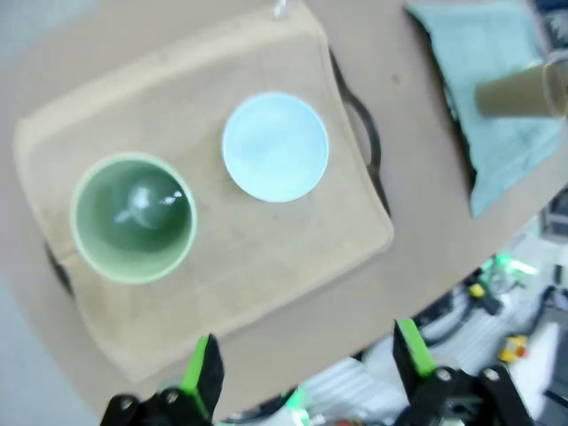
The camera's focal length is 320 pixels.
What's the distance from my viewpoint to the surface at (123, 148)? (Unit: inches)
It's about 12.3 inches away.

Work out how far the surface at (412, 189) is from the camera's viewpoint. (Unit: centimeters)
44.6 centimeters or so.

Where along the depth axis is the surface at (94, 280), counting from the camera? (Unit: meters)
It's 0.322 meters away.

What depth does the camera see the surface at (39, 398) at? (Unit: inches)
It's roughly 12.3 inches from the lens.

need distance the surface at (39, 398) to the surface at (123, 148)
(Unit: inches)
About 14.8 inches apart.

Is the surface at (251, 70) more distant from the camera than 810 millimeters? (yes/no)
No.

